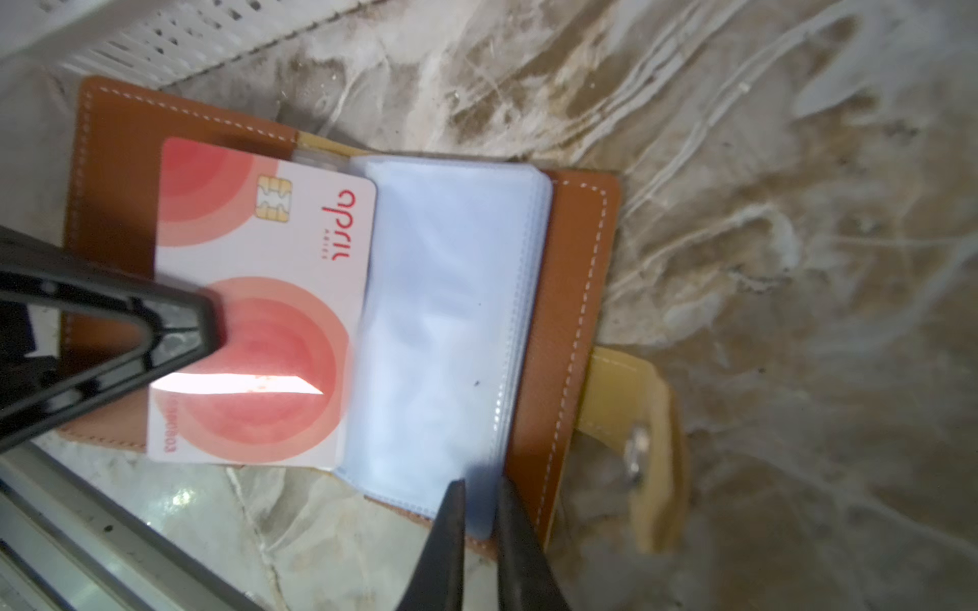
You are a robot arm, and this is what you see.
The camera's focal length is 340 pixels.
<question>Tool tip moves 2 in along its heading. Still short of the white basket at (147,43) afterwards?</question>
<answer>yes</answer>
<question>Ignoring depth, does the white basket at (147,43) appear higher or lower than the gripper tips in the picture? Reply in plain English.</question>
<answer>In the picture, the white basket at (147,43) appears higher than the gripper tips.</answer>
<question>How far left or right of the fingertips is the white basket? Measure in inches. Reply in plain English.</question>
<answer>4.4 in left or so.</answer>
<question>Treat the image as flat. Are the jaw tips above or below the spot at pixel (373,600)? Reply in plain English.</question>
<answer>The jaw tips appear above the spot at pixel (373,600) in the image.</answer>
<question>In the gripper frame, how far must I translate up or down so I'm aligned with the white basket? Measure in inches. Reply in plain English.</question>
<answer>Moving 4.3 in up aligns it.</answer>
